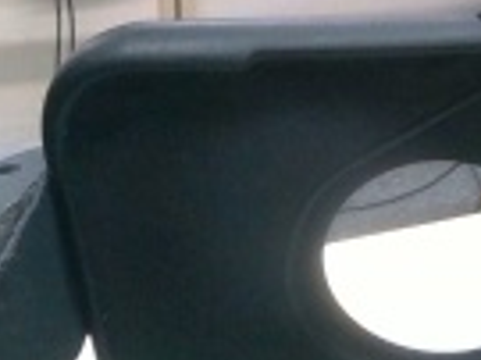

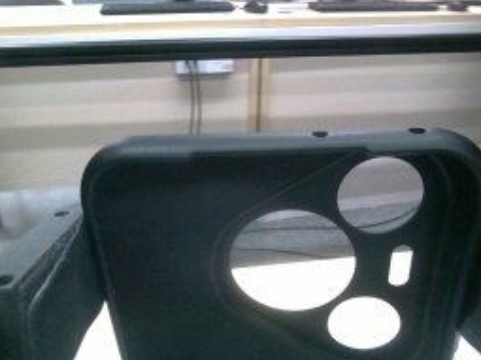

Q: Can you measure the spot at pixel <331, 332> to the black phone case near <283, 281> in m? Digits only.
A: 0.266
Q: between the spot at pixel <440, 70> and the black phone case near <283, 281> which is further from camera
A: spot at pixel <440, 70>
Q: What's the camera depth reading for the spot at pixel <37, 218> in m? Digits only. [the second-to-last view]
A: 0.084
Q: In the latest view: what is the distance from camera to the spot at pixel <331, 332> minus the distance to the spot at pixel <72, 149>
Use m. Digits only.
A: -1.201
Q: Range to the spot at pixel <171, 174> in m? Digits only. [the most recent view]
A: 0.079
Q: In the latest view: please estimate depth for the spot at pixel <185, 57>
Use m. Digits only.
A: 0.878
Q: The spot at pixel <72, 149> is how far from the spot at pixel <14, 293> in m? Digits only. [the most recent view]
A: 1.332
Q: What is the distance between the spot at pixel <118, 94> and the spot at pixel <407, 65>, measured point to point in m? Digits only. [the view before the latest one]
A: 0.030
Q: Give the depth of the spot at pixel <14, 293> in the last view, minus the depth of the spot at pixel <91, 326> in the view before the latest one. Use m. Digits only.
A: -0.032
